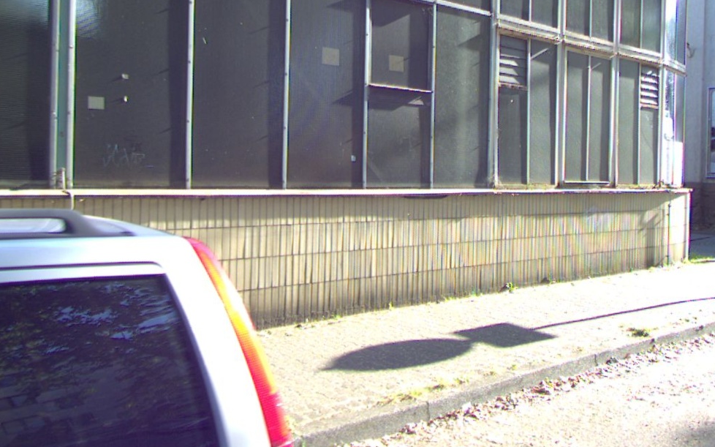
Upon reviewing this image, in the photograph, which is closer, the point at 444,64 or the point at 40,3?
the point at 40,3

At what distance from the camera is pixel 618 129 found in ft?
33.6

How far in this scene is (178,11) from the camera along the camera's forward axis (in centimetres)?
552

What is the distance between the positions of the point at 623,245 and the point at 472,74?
11.2ft

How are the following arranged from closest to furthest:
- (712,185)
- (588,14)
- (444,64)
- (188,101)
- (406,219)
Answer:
1. (188,101)
2. (406,219)
3. (444,64)
4. (588,14)
5. (712,185)

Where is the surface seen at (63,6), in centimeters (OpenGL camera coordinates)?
(-209, 148, -490)

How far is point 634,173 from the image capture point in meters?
11.2

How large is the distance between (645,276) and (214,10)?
6743 mm

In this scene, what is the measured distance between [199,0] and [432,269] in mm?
3598

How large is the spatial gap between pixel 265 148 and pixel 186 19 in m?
1.27

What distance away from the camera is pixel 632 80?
34.8 ft

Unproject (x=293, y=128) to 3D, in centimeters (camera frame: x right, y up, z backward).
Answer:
(-58, 81, -638)

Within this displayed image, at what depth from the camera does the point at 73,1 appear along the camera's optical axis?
4.91 meters

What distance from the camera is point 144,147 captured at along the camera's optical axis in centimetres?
539

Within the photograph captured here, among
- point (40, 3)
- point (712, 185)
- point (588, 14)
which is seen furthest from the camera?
point (712, 185)

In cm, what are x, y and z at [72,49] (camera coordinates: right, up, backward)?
(-204, 120, -496)

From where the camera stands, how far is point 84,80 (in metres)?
5.07

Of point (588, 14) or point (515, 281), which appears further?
point (588, 14)

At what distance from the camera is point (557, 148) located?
30.4ft

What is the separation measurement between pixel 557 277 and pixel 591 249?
0.85 metres

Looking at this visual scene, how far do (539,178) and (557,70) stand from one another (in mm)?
1369

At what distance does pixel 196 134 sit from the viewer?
571 cm

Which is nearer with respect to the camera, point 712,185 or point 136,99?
point 136,99
